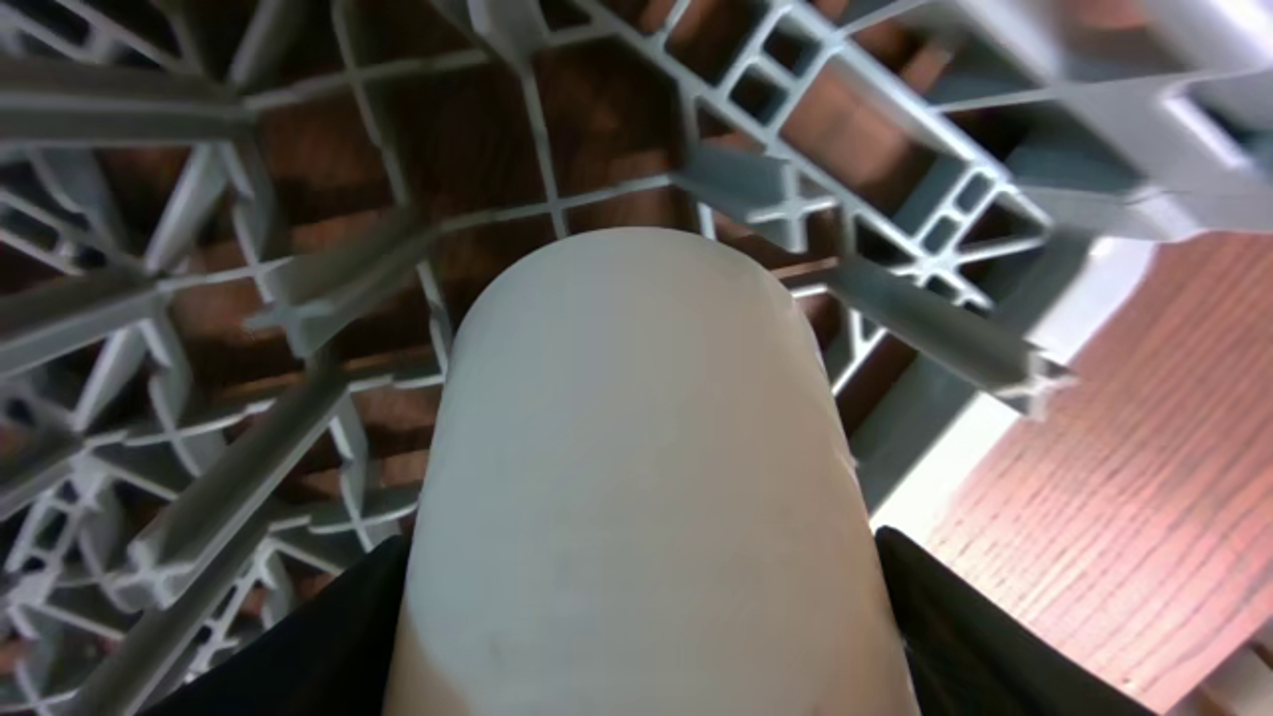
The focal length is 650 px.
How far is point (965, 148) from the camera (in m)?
0.17
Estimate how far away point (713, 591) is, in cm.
6.6
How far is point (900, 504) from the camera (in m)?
0.19
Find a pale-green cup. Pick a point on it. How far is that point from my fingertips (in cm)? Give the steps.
Where the fingertips would meet: pixel (628, 591), depth: about 9.5 cm
Pale-green cup: pixel (637, 458), depth: about 7.3 cm
Ahead = object depth - fingertip depth = 7.3 - 9.5 = -2.2 cm
Right of the fingertips: about 0.1 cm
Down from the fingertips: about -2.3 cm
Distance = sqrt(ahead^2 + right^2 + down^2) = sqrt((-2.2)^2 + 0.1^2 + (-2.3)^2) = 3.2 cm
